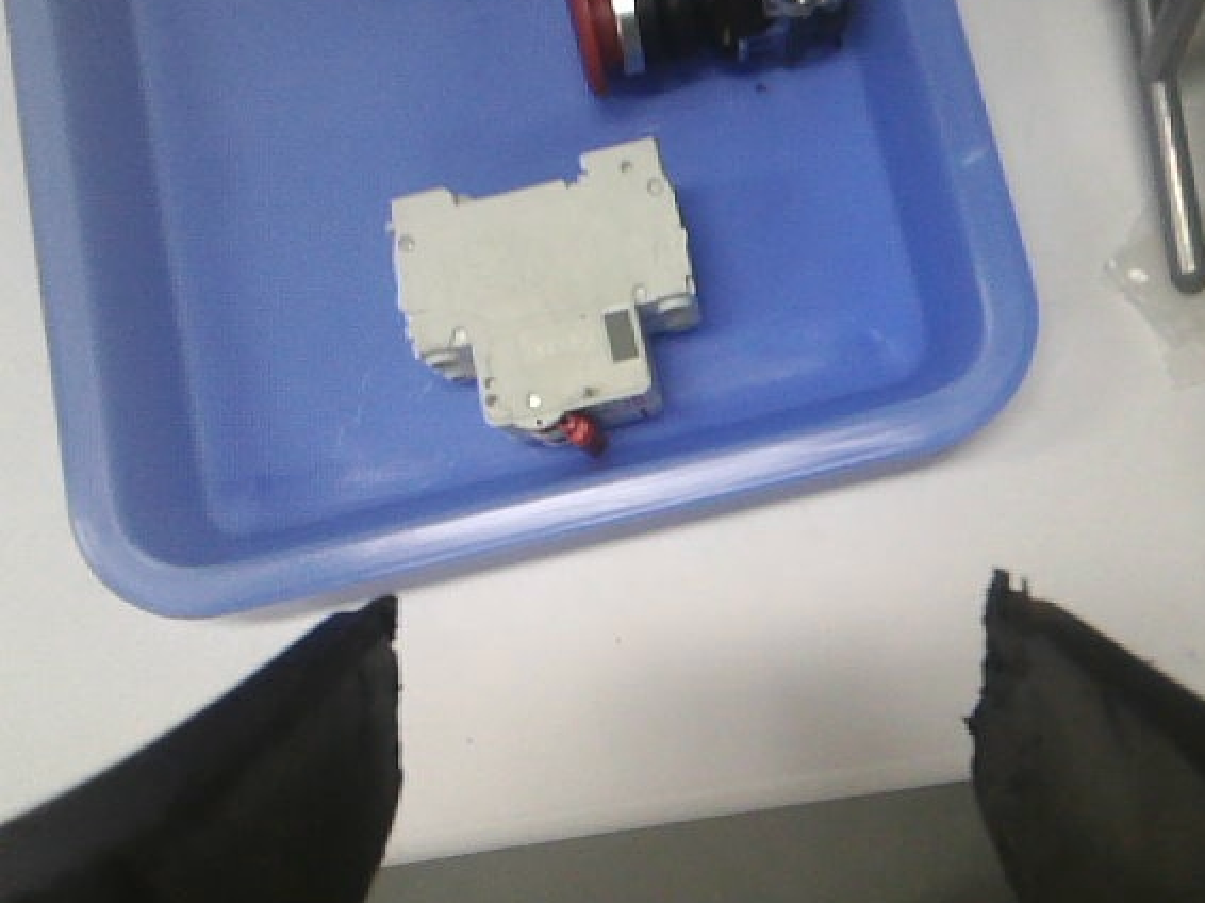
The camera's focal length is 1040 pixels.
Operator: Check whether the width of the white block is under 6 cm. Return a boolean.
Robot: false
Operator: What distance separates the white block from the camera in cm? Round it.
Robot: about 27 cm
